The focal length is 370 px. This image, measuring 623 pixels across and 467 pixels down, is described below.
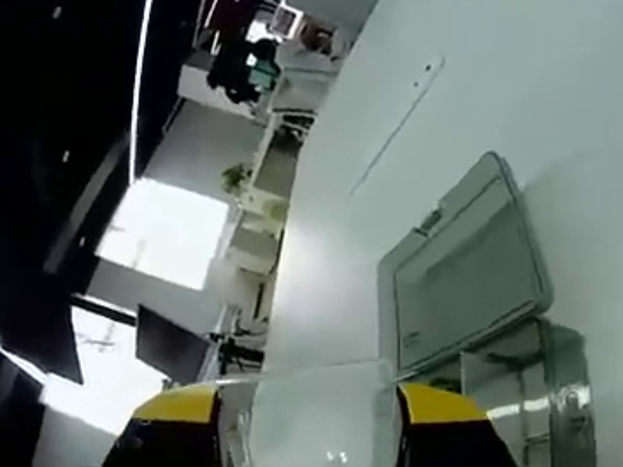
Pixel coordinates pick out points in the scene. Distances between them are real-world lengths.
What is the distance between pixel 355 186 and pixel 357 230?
10.4 cm

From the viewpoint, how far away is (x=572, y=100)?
0.208 metres

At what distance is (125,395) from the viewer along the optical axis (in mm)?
3675

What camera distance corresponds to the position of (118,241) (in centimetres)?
469.2

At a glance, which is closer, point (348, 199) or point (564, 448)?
point (564, 448)

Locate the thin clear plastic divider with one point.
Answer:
(311, 453)

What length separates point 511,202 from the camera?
0.208 meters

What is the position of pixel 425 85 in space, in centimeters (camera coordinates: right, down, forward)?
(16.0, -20.4, 46.7)

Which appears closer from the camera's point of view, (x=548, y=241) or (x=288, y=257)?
(x=548, y=241)

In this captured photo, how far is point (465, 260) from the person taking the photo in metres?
0.244

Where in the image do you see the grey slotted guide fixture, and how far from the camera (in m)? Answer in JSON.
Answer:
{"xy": [469, 269], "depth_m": 0.238}

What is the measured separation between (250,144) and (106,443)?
16.188ft

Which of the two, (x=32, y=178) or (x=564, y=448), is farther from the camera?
(x=32, y=178)

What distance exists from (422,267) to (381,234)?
18.9 centimetres

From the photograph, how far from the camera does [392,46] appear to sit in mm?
662

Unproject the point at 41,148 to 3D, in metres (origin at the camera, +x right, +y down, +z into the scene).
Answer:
(-2.754, -0.854, 2.972)

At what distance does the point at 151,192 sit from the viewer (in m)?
5.160

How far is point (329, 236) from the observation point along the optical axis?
2.304 ft

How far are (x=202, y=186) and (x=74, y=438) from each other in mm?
4011
